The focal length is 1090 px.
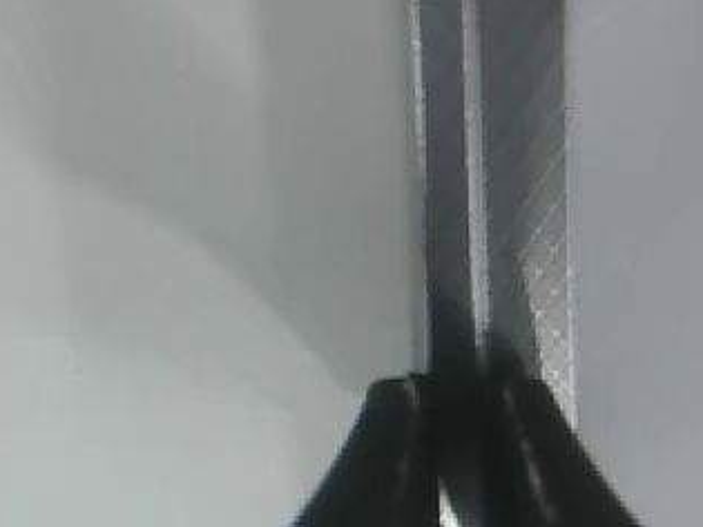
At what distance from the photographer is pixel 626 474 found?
12.9 cm

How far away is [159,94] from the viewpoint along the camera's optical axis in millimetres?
115

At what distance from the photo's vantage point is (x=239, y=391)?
0.126 meters

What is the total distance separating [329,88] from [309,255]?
1.9 centimetres

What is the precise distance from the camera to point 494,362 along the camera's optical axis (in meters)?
0.122

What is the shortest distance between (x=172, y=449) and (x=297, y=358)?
18 mm

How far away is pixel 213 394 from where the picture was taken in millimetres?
126

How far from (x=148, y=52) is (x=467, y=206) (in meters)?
0.037

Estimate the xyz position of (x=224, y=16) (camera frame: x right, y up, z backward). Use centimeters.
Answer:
(-1.3, 2.5, -11.2)

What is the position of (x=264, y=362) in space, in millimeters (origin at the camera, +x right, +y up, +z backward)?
(-10, -11, -125)

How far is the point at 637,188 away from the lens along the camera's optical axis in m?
0.115

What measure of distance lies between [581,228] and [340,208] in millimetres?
26

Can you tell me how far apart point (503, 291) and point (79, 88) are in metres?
0.049

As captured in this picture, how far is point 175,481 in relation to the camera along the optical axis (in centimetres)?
12.9

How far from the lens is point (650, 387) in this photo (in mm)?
124

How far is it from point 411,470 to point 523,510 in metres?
0.011

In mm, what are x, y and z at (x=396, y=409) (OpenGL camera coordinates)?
(4, -14, -108)

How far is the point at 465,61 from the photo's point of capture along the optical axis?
0.112 meters
